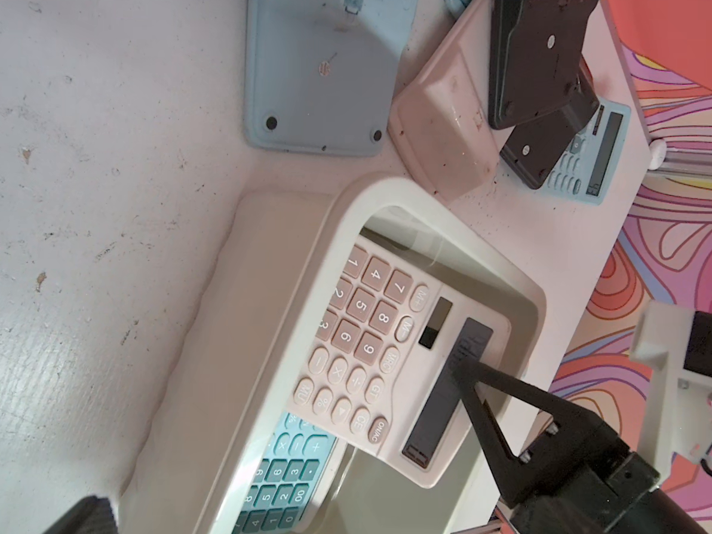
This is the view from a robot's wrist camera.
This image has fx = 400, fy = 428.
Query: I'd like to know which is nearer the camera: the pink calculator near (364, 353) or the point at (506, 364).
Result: The pink calculator near (364, 353) is the nearer one.
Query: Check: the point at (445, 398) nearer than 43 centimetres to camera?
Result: Yes
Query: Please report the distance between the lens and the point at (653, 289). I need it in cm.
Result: Roughly 74.7 centimetres from the viewpoint.
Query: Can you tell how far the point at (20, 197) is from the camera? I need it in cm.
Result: I'd say 20.5 centimetres.
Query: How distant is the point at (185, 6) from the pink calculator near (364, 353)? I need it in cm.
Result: Around 21.5 centimetres.
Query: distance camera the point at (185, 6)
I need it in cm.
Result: The point at (185, 6) sits about 23.3 centimetres away.
